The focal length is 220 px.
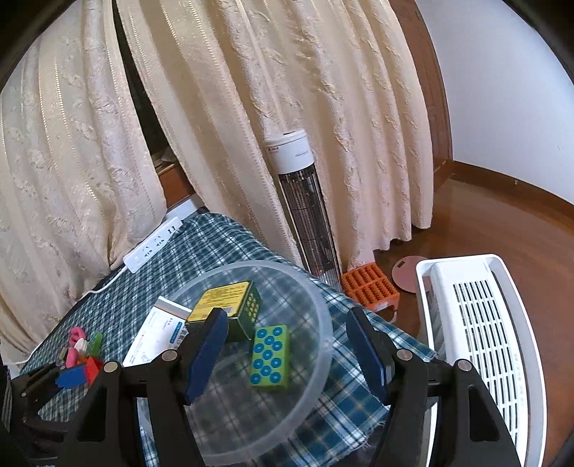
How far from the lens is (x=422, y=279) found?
366 millimetres

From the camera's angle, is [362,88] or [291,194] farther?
[362,88]

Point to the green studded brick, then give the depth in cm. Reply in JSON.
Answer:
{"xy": [269, 357], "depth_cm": 17.6}

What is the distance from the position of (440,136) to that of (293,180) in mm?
1754

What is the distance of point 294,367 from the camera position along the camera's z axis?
178 mm

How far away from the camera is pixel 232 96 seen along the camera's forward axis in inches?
15.25

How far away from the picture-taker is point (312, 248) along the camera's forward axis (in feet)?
2.432

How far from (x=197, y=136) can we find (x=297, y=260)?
1.586 feet

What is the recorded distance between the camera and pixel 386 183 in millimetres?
964

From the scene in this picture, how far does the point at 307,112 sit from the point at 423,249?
1.018 m

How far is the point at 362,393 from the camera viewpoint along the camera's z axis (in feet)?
0.446

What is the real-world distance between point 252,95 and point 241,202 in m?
0.311

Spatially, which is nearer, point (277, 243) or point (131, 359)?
point (131, 359)

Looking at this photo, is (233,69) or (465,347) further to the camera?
(233,69)

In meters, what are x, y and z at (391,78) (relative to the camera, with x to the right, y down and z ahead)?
(0.487, -0.826, 0.717)

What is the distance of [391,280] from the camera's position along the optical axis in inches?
42.75

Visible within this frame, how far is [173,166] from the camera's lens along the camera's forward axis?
0.534m

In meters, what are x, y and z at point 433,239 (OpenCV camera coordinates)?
(0.927, -0.091, 1.196)
